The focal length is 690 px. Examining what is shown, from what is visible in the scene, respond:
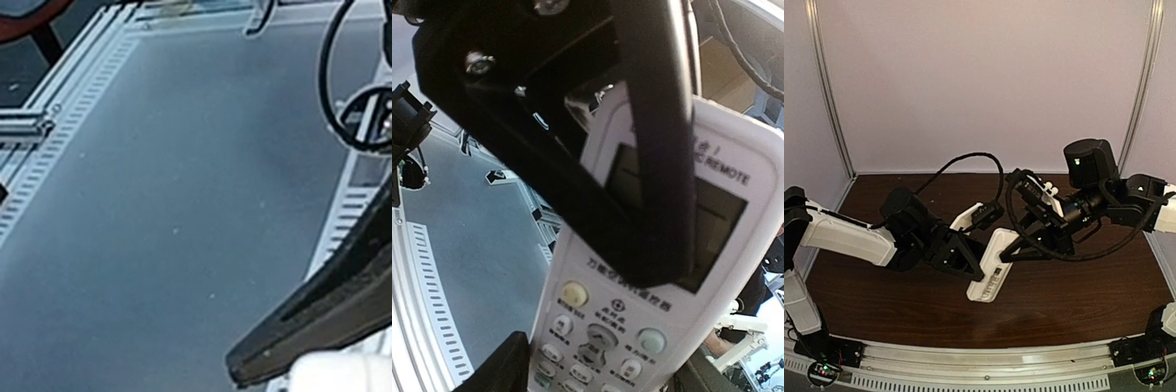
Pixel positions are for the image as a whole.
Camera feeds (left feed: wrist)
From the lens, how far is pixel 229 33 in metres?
0.800

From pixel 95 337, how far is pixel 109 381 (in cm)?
4.6

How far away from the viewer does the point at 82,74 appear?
2.851ft

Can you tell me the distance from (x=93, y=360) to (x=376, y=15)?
1.515 ft

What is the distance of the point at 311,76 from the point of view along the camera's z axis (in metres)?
0.683

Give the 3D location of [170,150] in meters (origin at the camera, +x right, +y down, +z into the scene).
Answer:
(-0.025, -0.045, 0.690)

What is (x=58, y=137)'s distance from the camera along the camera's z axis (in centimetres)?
78.8

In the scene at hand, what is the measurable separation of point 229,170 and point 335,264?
1.598ft

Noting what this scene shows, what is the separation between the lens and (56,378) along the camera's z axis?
0.547 m

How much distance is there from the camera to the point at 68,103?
2.730ft

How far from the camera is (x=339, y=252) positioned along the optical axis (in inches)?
5.99

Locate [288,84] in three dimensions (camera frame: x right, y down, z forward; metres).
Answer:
(0.093, -0.112, 0.688)

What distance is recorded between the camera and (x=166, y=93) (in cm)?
76.7

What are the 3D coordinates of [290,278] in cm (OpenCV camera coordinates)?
(7.2, 6.3, 52.4)

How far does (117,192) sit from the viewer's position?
2.221 feet

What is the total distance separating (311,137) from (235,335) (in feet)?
0.683

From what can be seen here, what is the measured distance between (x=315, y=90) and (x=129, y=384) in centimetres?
33.4
